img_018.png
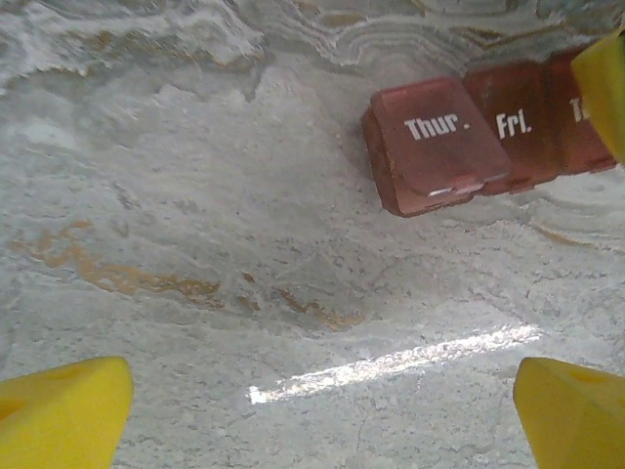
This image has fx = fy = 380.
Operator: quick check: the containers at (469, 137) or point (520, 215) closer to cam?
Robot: The containers at (469, 137)
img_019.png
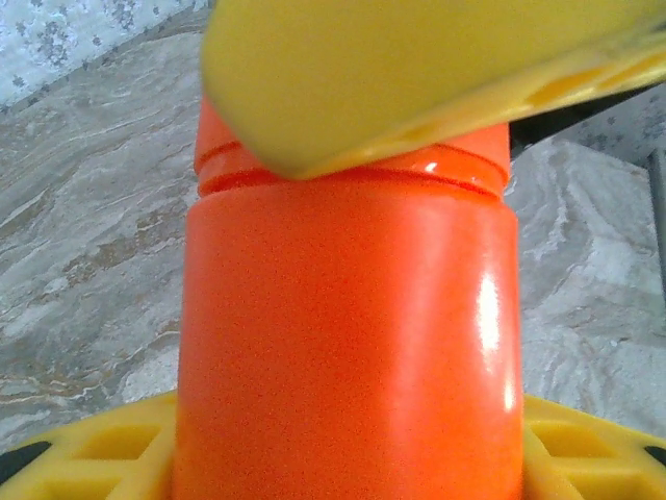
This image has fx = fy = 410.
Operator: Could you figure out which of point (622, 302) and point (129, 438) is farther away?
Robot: Point (622, 302)
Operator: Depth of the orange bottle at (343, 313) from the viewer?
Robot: 4.8 centimeters
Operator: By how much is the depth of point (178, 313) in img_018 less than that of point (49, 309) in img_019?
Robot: 17.4 centimeters
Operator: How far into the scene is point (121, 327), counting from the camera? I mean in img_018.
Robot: 13.6 centimeters
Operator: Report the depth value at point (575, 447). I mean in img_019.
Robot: 6.6 centimeters
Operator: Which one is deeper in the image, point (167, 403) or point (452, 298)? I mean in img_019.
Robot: Point (167, 403)
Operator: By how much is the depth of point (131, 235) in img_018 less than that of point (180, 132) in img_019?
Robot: 32.3 centimeters
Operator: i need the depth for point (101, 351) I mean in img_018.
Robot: 13.6 centimeters
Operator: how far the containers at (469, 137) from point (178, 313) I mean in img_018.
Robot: 11.2 centimeters
